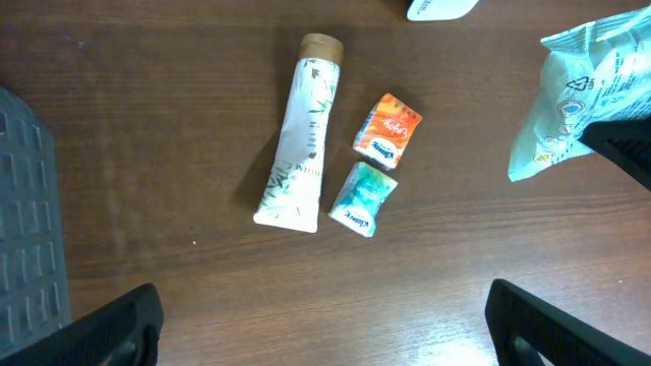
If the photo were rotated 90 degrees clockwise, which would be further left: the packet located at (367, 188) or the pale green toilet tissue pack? the packet
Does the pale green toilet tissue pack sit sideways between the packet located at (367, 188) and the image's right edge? yes
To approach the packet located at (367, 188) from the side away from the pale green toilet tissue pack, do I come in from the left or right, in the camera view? left
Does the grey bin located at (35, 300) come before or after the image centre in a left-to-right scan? before
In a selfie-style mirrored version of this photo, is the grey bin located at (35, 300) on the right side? yes
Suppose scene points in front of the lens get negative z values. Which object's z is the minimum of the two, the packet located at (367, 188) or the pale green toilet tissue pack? the packet
